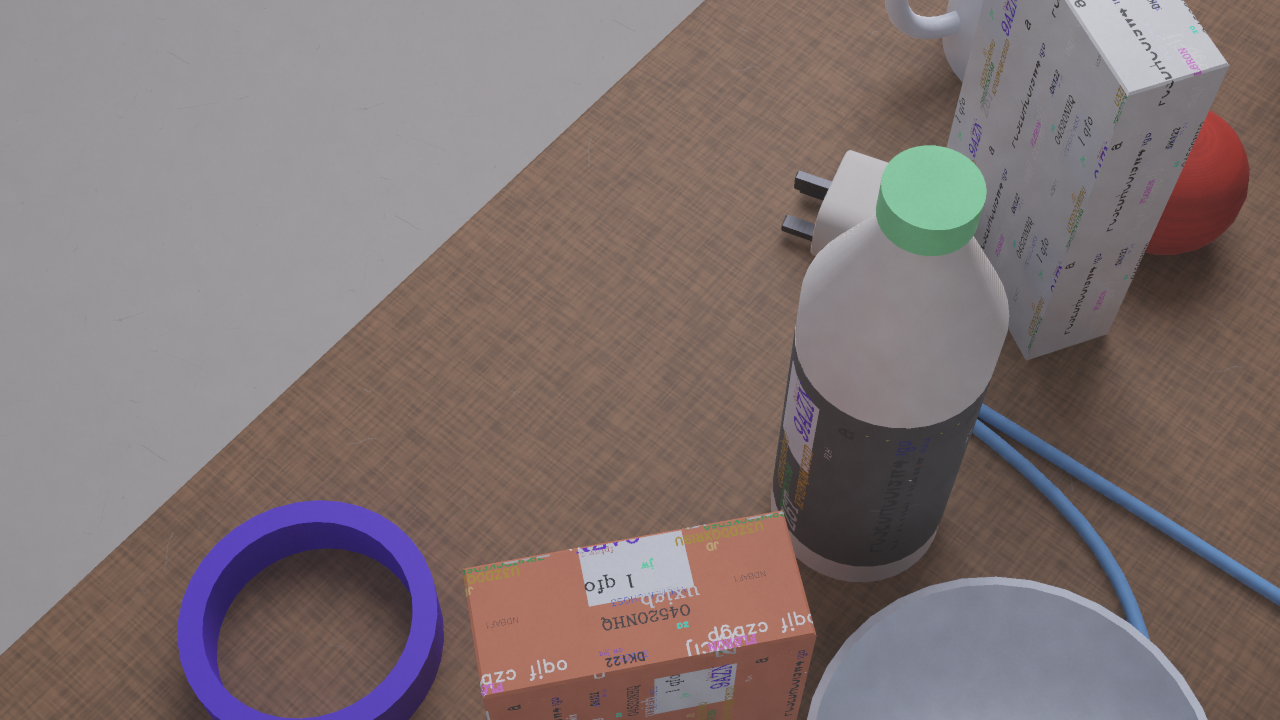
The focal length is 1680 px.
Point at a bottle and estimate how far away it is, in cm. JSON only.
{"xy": [889, 371], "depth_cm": 51.3}
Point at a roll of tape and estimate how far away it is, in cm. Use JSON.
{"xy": [284, 541], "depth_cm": 63.6}
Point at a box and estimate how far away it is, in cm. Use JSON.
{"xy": [1078, 149], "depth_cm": 58.9}
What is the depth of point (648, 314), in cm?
70.3
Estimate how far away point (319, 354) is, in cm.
178.7
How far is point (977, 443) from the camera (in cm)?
67.1
